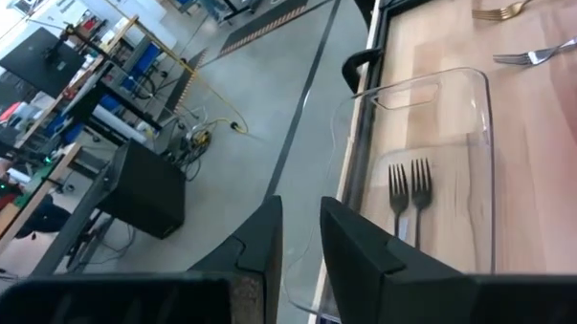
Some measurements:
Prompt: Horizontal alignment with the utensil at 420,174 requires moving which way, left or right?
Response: Right

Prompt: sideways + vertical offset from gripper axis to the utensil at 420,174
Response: Right by 16.8 cm; down by 9.5 cm

